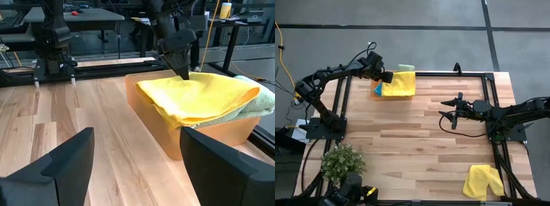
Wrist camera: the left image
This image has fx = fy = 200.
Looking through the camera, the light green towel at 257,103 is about 311 millimeters away.
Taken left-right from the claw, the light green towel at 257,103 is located 199 millimeters to the right.
